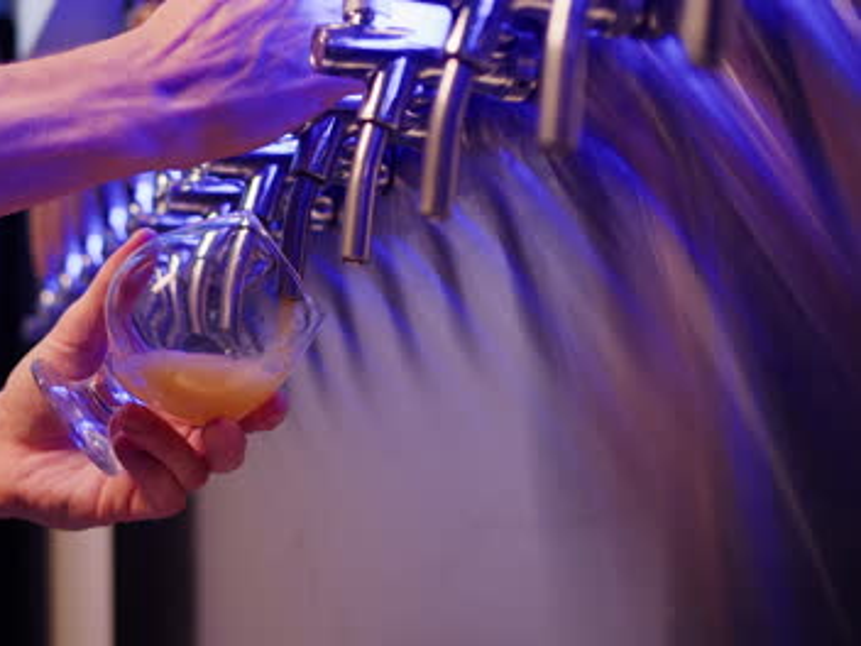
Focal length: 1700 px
Give me the range from the camera to the tap nozzle seen at (373, 155).
a) 0.68 m
b) 1.02 m
c) 2.25 m
d) 1.51 m
Answer: a) 0.68 m
Checking: how far is the stemmed beer glass seen at (192, 331) from my camera right now?
a) 0.76 m
b) 0.40 m
c) 1.46 m
Answer: a) 0.76 m
Please give distance of the stemmed beer glass seen at (192, 331) from the tap nozzle seen at (373, 155).
a) 0.26 m
b) 0.13 m
c) 0.07 m
Answer: b) 0.13 m
Find the distance between point (167, 30) and the camera.
a) 0.36 m
b) 0.78 m
c) 1.69 m
d) 0.17 m
Answer: b) 0.78 m
